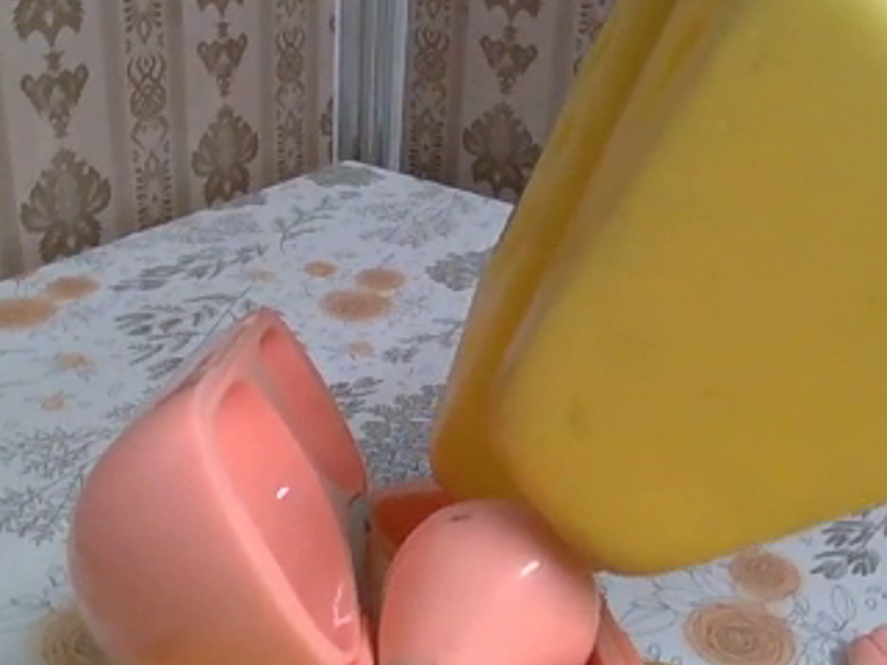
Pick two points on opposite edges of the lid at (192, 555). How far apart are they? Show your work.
True span ≈ 2.3 cm
Opposite edges: (85, 609), (365, 469)
Span in the image = √((365 - 85)² + (609 - 469)²) = 313 px
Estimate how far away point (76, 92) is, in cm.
64.4
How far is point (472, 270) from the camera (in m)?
0.674
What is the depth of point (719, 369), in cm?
6.0
